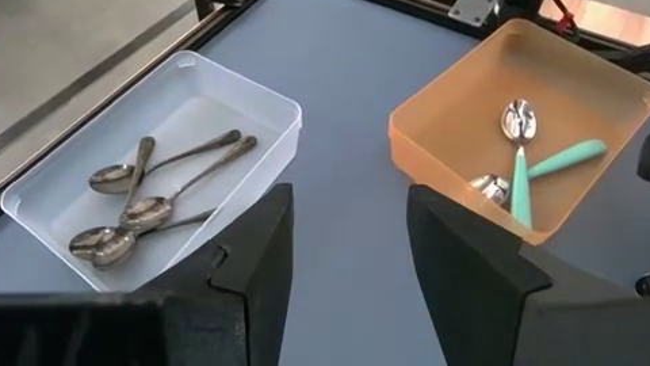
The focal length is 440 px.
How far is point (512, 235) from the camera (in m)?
0.077
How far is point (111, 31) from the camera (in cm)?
201.5
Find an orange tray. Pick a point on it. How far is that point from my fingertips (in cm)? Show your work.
Where the fingertips would meet: at (353, 203), depth ≈ 11.0 cm
Orange tray: at (444, 122), depth ≈ 52.8 cm
Forward = object depth − fingertip depth = 52.8 − 11.0 = 41.8 cm
Right of the fingertips ≈ 14.9 cm
Down from the fingertips ≈ -2.4 cm
Straight-line distance = √(forward² + right² + down²) = √(41.8² + 14.9² + (-2.4)²) = 44.4 cm
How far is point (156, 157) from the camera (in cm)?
50.7
